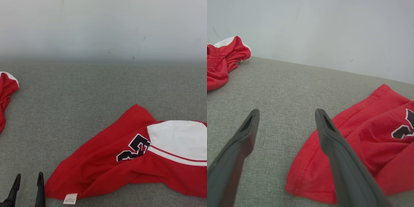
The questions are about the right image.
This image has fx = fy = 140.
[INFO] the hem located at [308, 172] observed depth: 15.3 cm
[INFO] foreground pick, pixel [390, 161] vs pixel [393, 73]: pixel [390, 161]
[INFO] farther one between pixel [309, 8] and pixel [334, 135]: pixel [309, 8]
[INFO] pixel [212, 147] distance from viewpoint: 14.7 cm
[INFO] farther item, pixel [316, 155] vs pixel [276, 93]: pixel [276, 93]
